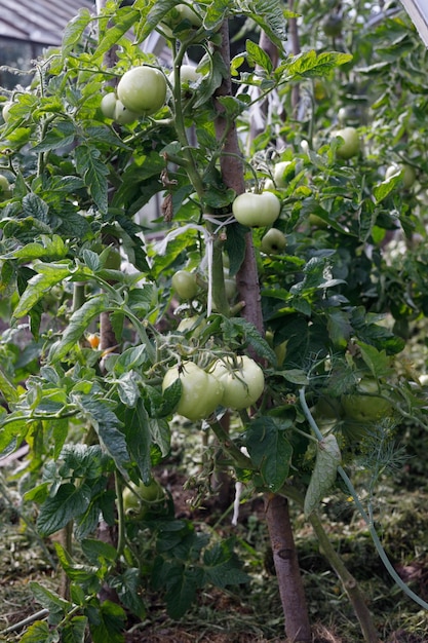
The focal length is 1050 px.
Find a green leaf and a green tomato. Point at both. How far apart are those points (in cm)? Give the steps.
Green leaf: at (322, 473), depth ≈ 126.6 cm
Green tomato: at (195, 390), depth ≈ 119.4 cm
Difference across the image ≈ 18.4 cm
Depth difference = 126.6 - 119.4 = 7.2 cm
Straight-line distance = sqrt(difference across the image^2 + depth difference^2) = sqrt(18.4^2 + 7.2^2) = 19.8 cm
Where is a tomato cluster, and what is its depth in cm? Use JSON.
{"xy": [216, 386], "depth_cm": 121.8}
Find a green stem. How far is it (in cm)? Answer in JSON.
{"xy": [120, 514], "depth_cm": 144.1}
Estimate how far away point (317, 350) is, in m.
1.476
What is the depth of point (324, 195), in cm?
156.3
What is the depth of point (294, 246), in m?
1.573
